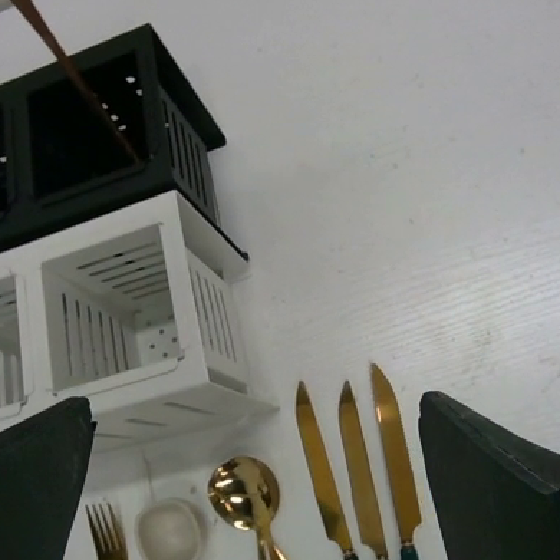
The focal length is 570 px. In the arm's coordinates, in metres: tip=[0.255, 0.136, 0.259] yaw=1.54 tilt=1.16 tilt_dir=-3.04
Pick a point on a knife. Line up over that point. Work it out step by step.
Knife: at (407, 509)
Where the gripper would land: (375, 456)
Error right in the picture ≈ 0.018 m
Error up in the picture ≈ -0.033 m
Picture right, in the arm's axes = (cos(yaw), sin(yaw)) = (cos(1.54), sin(1.54)) = (0.031, 1.000)
Picture up, in the arm's axes = (-sin(yaw), cos(yaw)) = (-1.000, 0.031)
Move = error right × picture right + error up × picture up = 0.018 × (0.031, 1.000) + (-0.033) × (-1.000, 0.031) = (0.034, 0.017) m
Target = tip + move = (0.255, 0.136) + (0.034, 0.017) = (0.289, 0.153) m
Distance to move = √(0.034² + 0.017²) = 0.038 m
Lined up before the move (within 0.02 m)? 0.038 ≥ 0.02, so no
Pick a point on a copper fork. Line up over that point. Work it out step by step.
Copper fork: at (106, 530)
Where the gripper would land: (375, 456)
Error right in the picture ≈ -0.196 m
Error up in the picture ≈ -0.049 m
Picture right, in the arm's axes = (cos(yaw), sin(yaw)) = (cos(1.54), sin(1.54)) = (0.031, 1.000)
Picture up, in the arm's axes = (-sin(yaw), cos(yaw)) = (-1.000, 0.031)
Move = error right × picture right + error up × picture up = -0.196 × (0.031, 1.000) + (-0.049) × (-1.000, 0.031) = (0.043, -0.198) m
Target = tip + move = (0.255, 0.136) + (0.043, -0.198) = (0.298, -0.062) m
Distance to move = √(0.043² + (-0.198)²) = 0.203 m
Lined up before the move (within 0.02 m)? 0.203 ≥ 0.02, so no
